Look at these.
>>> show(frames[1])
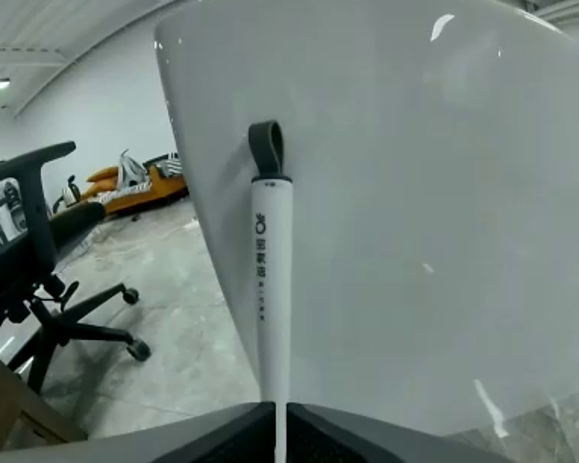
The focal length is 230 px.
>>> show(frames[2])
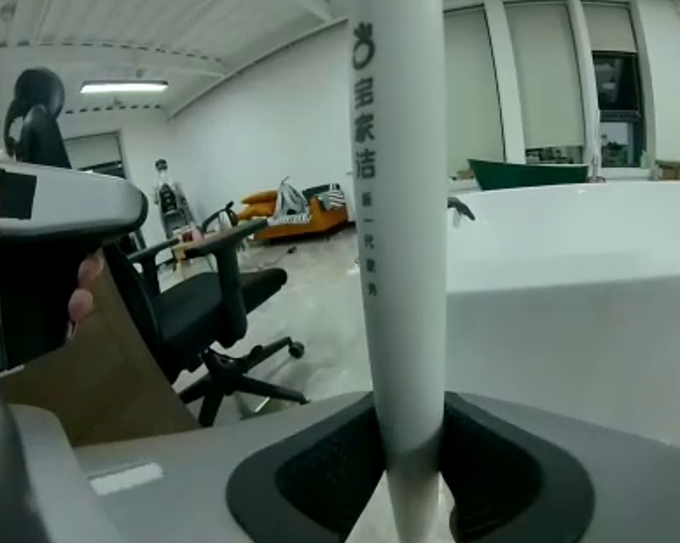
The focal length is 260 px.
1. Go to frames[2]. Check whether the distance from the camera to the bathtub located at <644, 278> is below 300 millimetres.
yes
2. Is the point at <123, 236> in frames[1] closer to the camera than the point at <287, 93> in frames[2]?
yes
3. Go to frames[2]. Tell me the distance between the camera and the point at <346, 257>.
about 2359 millimetres
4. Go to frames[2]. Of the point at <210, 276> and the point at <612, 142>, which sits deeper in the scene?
the point at <612, 142>
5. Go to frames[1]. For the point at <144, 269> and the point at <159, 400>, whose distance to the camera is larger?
the point at <144, 269>
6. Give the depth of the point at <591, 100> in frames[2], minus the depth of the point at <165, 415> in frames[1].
1232 millimetres
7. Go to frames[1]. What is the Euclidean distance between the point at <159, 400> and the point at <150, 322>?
about 344 millimetres
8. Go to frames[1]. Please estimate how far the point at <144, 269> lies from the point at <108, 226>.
about 2025 millimetres
